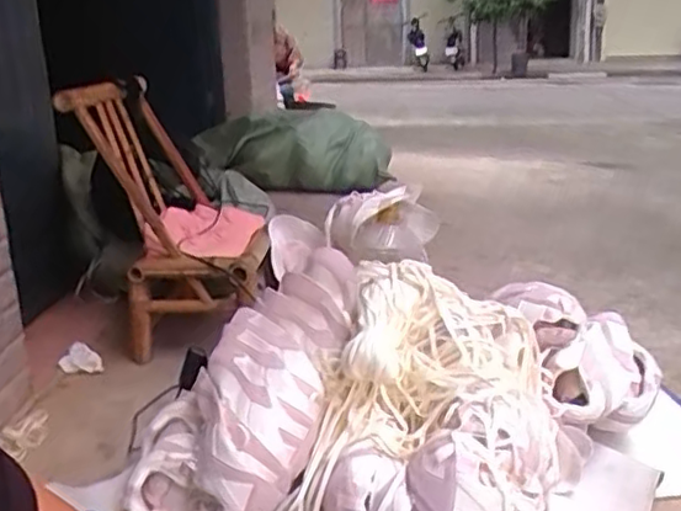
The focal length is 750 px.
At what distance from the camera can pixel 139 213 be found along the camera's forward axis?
5.123 ft

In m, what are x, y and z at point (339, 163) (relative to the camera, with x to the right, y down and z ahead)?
(-0.005, -0.360, 2.900)

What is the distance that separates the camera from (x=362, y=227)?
1.710 meters

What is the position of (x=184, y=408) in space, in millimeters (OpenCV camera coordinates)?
(-242, 236, 1155)

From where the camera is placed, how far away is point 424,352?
45.28 inches

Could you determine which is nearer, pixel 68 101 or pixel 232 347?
pixel 232 347

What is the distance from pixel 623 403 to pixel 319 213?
1.800 metres

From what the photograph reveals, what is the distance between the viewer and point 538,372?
4.054 feet

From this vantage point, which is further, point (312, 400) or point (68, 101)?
point (68, 101)

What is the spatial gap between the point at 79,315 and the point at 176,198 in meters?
0.379

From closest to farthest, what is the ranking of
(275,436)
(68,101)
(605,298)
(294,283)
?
1. (275,436)
2. (294,283)
3. (68,101)
4. (605,298)

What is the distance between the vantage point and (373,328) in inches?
43.99

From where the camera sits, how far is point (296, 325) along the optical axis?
116.9 cm

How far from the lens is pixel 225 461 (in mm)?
1014

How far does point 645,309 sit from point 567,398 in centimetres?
92.1

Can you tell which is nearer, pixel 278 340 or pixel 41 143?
pixel 278 340

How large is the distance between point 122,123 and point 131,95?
143mm

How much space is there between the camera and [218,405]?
1.064 meters

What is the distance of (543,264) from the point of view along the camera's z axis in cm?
231.2

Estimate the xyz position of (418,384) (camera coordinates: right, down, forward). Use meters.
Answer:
(0.118, 0.197, 1.135)

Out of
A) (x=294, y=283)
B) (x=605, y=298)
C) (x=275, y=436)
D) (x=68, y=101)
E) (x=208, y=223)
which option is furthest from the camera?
(x=605, y=298)

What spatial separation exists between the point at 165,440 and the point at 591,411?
683mm

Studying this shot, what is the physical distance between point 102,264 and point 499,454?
48.92 inches
